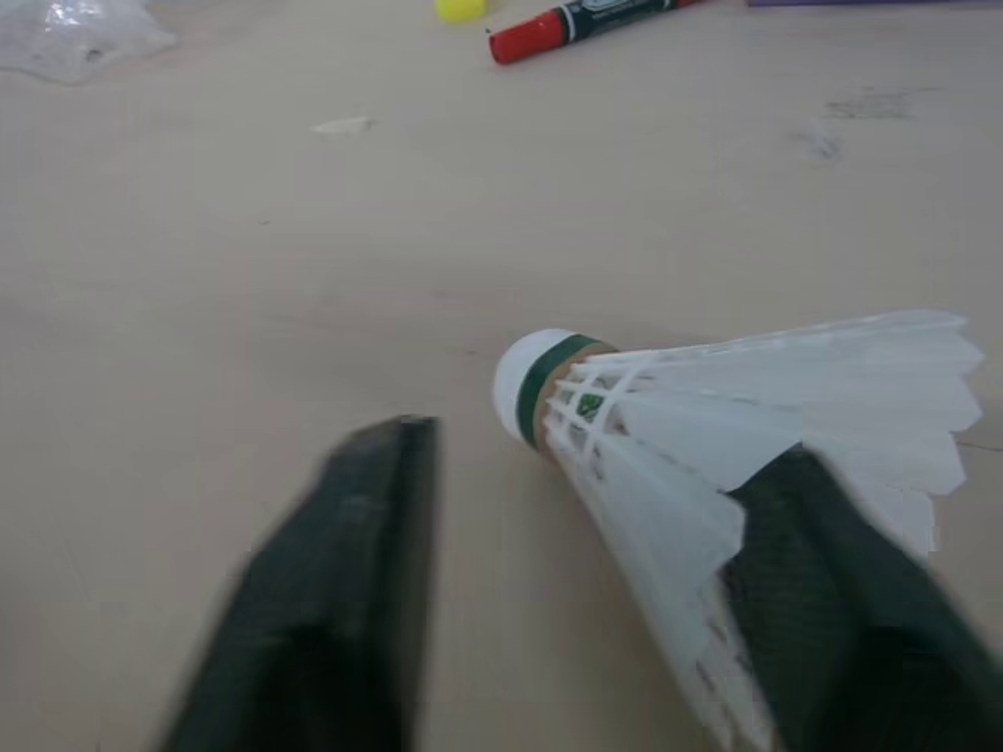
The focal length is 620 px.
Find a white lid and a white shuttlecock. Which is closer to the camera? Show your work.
White lid: at (524, 353), depth ~ 11.8 cm
White shuttlecock: at (655, 431), depth ~ 9.2 cm
Depths: 9.2 < 11.8
Answer: white shuttlecock
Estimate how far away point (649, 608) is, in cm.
8.2
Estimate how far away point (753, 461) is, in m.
0.079
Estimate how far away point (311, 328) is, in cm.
16.5
